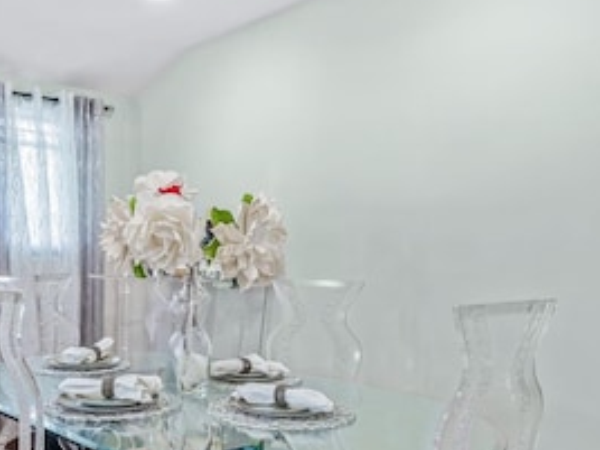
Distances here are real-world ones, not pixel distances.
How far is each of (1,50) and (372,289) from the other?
7.33ft

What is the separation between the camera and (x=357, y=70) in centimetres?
306

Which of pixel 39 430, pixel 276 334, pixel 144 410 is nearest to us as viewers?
pixel 39 430

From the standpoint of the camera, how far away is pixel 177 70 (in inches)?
154

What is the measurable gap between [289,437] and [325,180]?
67.3 inches

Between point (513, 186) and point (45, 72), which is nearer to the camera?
point (513, 186)

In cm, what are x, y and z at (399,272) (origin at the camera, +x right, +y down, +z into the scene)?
(38, 20, 287)

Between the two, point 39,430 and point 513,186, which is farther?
point 513,186

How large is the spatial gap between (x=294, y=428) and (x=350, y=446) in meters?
0.15

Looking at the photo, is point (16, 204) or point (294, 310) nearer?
point (294, 310)

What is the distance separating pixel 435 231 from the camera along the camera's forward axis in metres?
2.78

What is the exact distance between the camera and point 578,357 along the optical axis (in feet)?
7.92

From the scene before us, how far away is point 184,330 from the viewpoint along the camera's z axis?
1.95m

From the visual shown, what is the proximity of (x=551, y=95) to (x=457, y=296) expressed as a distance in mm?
775

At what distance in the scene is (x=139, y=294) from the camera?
3702 mm

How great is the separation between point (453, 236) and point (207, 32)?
1.73m

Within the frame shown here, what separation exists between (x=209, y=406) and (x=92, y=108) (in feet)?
8.67

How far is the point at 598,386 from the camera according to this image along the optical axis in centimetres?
237

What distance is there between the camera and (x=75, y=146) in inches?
149

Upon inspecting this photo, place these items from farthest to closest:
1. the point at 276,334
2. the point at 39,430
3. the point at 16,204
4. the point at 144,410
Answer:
the point at 16,204 > the point at 276,334 > the point at 144,410 > the point at 39,430

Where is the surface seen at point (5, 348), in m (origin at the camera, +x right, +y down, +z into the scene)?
(-0.62, 0.26, 1.34)

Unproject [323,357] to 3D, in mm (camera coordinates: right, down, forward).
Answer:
(89, 590, 3059)

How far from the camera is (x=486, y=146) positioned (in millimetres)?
2665
